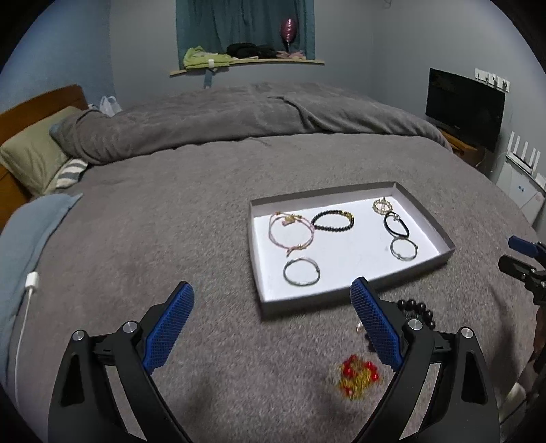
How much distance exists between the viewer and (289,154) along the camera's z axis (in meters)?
0.56

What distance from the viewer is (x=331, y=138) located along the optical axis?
64.8 cm

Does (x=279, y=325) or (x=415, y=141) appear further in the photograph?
(x=415, y=141)

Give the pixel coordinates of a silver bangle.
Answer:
(403, 248)

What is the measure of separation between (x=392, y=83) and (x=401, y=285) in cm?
240.7

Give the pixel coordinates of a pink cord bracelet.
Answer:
[290,230]

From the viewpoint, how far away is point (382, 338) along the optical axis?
69mm

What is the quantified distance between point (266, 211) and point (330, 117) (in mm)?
539

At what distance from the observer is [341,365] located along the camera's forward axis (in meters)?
0.17

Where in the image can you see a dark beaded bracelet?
[333,220]

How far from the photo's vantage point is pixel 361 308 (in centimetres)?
9.3

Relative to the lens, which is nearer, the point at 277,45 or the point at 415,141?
the point at 415,141

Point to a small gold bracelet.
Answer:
[383,205]

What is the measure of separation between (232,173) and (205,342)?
392mm

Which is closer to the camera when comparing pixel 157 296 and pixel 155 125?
pixel 157 296

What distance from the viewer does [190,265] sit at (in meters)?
0.29

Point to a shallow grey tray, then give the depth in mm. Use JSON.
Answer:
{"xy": [422, 223], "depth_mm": 303}

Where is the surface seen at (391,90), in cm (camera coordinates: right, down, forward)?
(128.9, -147.8, 167.7)

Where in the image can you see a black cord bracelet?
(397, 224)

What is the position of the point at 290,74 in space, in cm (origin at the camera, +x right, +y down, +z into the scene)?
(18.4, -161.6, 182.0)

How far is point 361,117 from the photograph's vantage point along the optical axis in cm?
68.8

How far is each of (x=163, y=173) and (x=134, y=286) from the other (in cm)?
36.6

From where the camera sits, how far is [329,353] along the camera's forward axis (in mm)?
185
